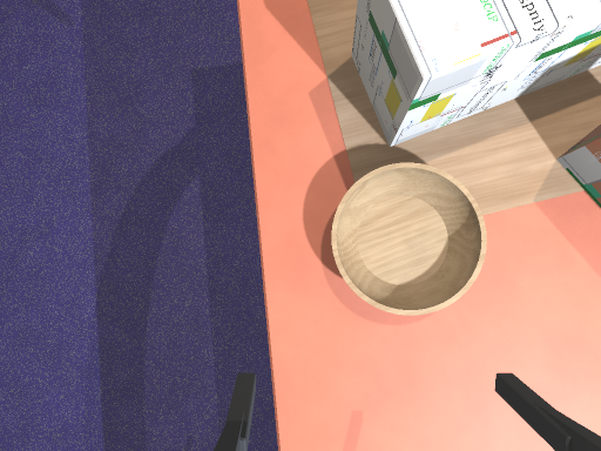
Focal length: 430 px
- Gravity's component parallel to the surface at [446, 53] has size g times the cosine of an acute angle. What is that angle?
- 90 deg
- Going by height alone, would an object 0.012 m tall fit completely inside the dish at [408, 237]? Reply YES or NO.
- YES
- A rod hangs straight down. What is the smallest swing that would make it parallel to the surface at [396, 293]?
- 41 deg
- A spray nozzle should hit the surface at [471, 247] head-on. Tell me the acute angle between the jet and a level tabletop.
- 30 deg
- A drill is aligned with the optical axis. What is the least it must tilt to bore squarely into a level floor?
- 7 deg
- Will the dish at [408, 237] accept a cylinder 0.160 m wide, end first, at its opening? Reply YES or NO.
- NO
